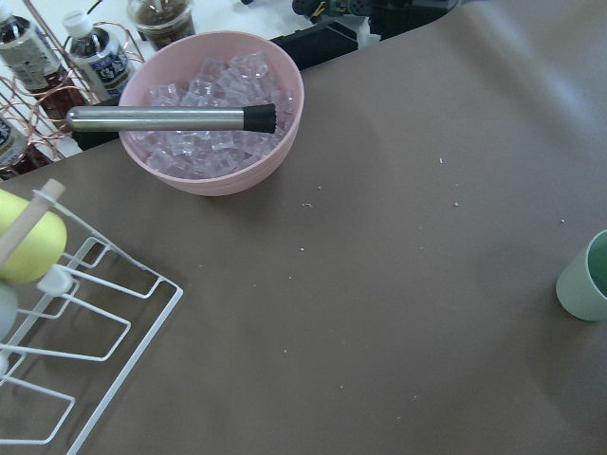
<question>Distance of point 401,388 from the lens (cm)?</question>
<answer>Roughly 42.6 cm.</answer>
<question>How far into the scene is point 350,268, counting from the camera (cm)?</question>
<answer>Roughly 47.8 cm.</answer>
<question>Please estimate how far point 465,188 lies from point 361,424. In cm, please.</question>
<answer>Roughly 28.0 cm.</answer>
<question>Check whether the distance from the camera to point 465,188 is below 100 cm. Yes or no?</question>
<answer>Yes.</answer>
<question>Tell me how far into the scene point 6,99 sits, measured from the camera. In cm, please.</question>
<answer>Roughly 59.1 cm.</answer>
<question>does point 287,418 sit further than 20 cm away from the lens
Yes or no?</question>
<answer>Yes.</answer>
